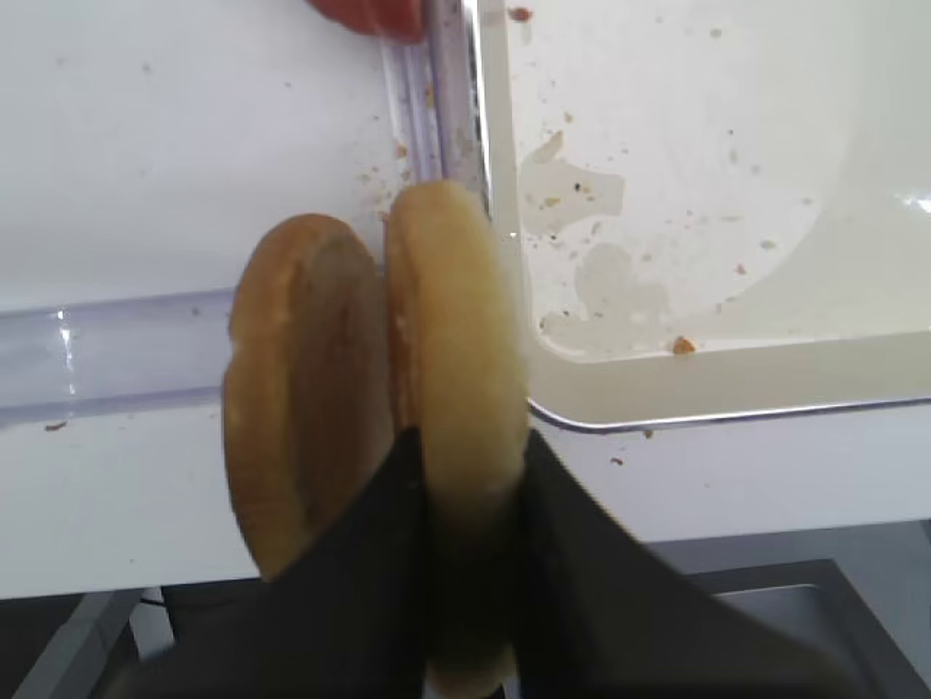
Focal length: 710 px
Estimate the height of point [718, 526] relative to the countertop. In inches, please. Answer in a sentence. It's 0.0 inches up.
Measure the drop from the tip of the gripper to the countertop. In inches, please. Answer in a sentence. The drop is 3.7 inches.
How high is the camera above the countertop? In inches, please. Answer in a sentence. The camera is at 7.7 inches.
